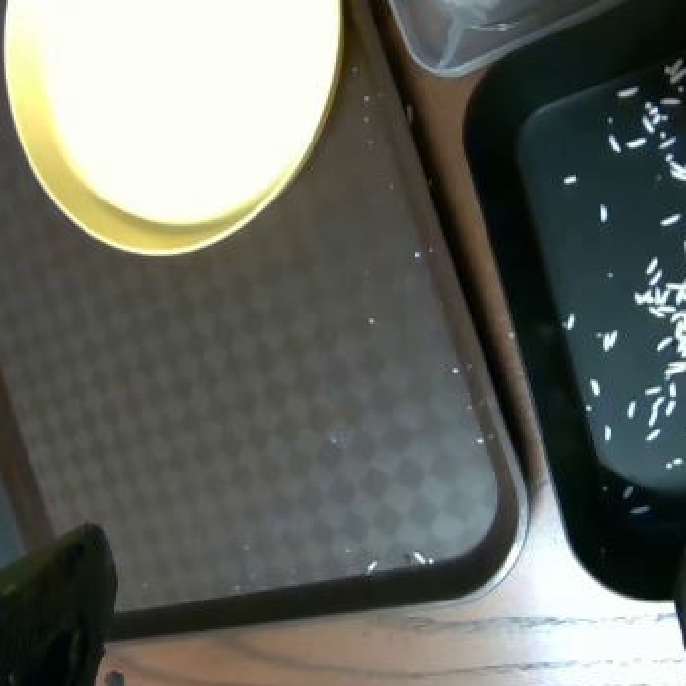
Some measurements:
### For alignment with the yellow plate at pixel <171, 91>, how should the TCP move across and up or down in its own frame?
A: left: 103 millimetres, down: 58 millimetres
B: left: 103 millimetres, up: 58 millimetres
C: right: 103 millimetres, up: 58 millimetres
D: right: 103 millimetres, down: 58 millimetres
B

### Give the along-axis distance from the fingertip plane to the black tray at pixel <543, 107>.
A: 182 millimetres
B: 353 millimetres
A

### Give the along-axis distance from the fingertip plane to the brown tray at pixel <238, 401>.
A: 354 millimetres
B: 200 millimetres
B

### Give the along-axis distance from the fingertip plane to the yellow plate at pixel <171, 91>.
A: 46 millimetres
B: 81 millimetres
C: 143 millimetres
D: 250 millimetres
D

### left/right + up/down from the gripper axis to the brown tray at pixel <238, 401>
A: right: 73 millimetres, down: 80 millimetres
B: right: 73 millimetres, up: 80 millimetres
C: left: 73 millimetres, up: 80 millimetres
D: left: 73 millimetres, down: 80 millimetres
D

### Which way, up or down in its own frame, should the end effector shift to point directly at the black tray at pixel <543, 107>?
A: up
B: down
A

